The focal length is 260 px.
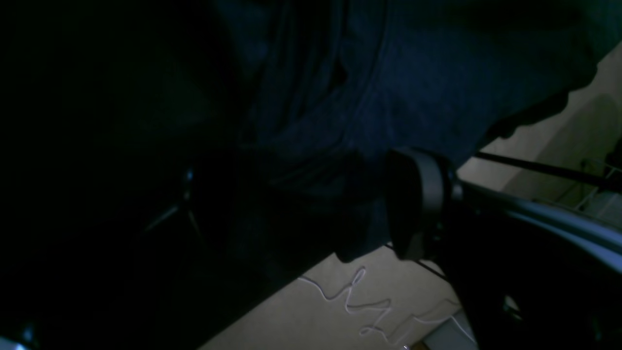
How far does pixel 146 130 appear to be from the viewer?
0.12m

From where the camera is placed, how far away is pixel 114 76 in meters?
0.11

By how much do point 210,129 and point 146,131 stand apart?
1.07 inches

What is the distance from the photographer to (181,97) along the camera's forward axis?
4.67 inches

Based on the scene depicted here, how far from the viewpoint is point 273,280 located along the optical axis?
0.532 ft

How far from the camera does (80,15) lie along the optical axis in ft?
0.33

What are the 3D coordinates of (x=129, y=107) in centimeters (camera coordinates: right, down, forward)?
(-8.0, -3.0, 11.3)

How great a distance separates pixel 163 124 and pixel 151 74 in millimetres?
21

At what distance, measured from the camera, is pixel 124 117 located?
0.11 meters

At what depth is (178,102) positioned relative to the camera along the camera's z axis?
0.12 m

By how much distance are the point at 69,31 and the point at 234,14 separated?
2.47 inches

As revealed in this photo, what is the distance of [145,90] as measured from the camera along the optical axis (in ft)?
0.37

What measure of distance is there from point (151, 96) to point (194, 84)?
0.060 feet

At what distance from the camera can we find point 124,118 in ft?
0.37

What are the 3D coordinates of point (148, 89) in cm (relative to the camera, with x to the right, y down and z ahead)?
(-7.2, -3.8, 11.3)

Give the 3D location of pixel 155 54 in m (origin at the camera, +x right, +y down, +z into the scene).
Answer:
(-0.068, -0.052, 0.111)
